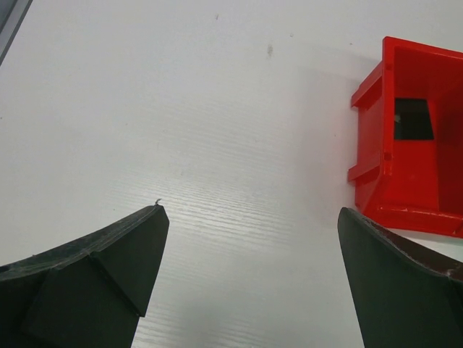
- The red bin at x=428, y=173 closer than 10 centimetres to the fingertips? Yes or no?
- No.
